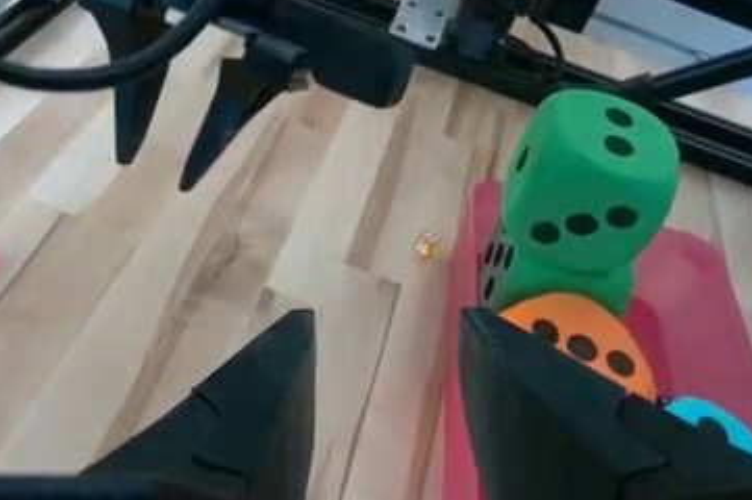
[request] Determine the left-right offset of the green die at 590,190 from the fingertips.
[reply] 0.125 metres to the right or so.
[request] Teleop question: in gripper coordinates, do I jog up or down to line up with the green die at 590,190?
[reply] You'd move down.
